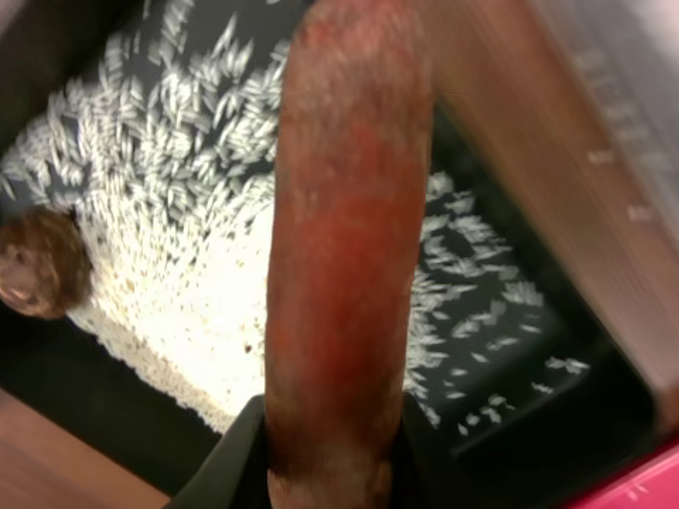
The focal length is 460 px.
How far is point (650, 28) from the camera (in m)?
0.153
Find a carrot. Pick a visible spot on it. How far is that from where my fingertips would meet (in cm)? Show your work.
Where the fingertips would meet: at (331, 418), depth ≈ 9.5 cm
Carrot: at (355, 127), depth ≈ 6.5 cm
Ahead = object depth - fingertip depth = 6.5 - 9.5 = -3.0 cm
Right of the fingertips ≈ 0.4 cm
Down from the fingertips ≈ -5.2 cm
Total distance = √(ahead² + right² + down²) = √((-3.0)² + 0.4² + (-5.2)²) = 6.0 cm
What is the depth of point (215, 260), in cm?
19.3
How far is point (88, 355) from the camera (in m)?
0.206
